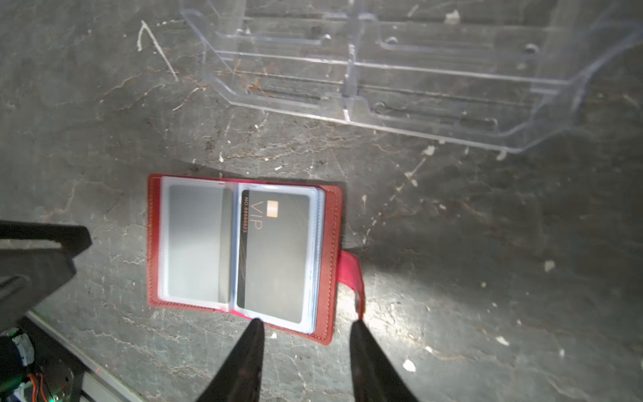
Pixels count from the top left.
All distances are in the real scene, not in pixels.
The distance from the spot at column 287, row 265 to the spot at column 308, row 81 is 12.4 centimetres.
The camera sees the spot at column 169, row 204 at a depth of 19.3 centimetres.
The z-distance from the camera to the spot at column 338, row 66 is 15.5 centimetres.
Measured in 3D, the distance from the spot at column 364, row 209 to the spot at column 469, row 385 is 11.8 centimetres.
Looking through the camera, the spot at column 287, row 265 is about 16.3 centimetres away.
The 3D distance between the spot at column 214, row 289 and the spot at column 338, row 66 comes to 18.3 centimetres.
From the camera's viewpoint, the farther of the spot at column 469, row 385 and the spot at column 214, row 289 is the spot at column 214, row 289.
